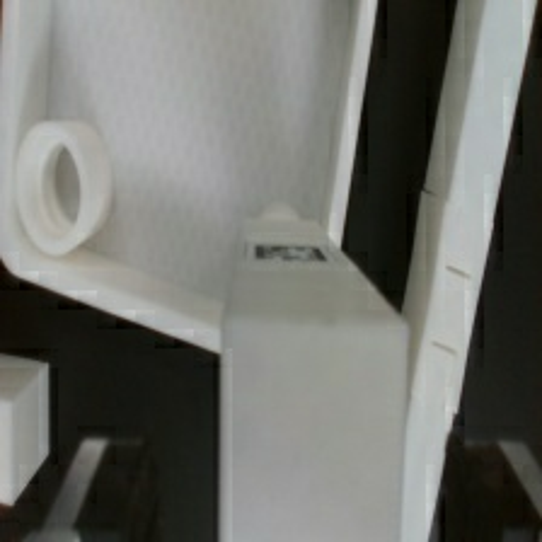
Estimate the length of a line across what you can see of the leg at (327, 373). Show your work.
True span ≈ 3.0 cm
Edges: (223, 372), (404, 374)
Span in the image = √((404 - 223)² + (374 - 372)²) = 181 px
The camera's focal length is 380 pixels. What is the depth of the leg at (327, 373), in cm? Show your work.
Distance = focal length · true span / span in the image = 380 · 3.0 / 181 = 6.3 cm
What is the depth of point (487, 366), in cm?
20.3
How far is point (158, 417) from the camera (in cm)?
21.0
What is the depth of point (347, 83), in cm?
16.7
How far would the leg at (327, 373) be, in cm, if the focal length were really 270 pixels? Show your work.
Distance = focal length · true span / span in the image = 270 · 3.0 / 181 = 4.5 cm
